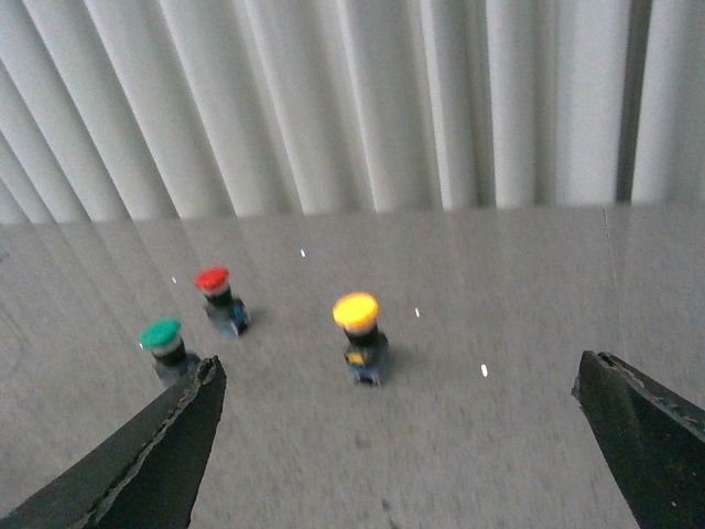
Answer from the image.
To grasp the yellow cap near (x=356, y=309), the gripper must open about 4 cm.
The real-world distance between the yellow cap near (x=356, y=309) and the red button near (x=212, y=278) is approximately 19 cm.
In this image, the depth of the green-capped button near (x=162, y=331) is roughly 40 cm.
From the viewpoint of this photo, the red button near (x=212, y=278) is 47 cm away.
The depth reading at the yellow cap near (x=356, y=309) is 36 cm.
